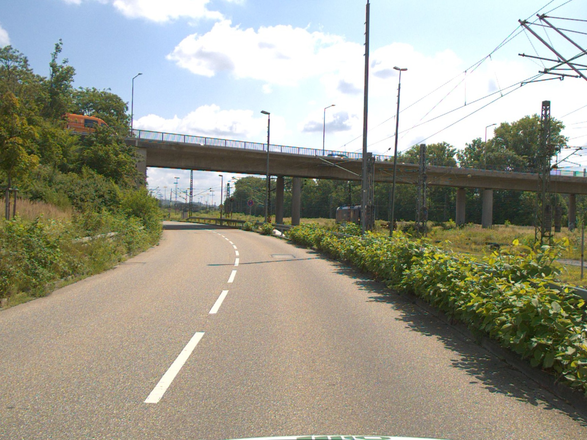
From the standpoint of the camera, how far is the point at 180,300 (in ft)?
36.1

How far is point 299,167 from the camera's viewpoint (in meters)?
71.0

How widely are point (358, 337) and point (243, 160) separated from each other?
60.1 metres

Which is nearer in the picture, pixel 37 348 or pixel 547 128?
pixel 37 348

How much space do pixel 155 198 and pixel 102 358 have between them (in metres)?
28.3

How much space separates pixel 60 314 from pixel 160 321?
73.7 inches

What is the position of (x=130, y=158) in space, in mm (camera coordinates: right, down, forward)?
(-13539, -4861, 49606)

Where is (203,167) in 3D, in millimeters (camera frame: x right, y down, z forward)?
(-9729, -5367, 64037)

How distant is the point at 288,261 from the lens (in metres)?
19.6

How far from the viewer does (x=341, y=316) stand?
29.8ft

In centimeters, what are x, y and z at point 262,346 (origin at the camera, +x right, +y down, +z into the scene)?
(-36, 142, 699)

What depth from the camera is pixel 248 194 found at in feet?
192

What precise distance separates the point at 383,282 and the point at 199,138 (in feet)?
160

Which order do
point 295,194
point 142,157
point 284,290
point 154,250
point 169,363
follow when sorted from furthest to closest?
point 295,194
point 142,157
point 154,250
point 284,290
point 169,363

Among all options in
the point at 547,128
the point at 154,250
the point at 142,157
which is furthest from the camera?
the point at 142,157

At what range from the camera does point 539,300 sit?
17.9ft

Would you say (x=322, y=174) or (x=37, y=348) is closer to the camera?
(x=37, y=348)

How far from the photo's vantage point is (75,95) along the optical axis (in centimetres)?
6687

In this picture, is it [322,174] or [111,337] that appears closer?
[111,337]

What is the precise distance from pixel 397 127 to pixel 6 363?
40.1 meters

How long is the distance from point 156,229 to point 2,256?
21.9m

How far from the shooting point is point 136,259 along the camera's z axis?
67.5 ft

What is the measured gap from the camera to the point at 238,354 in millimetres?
6610
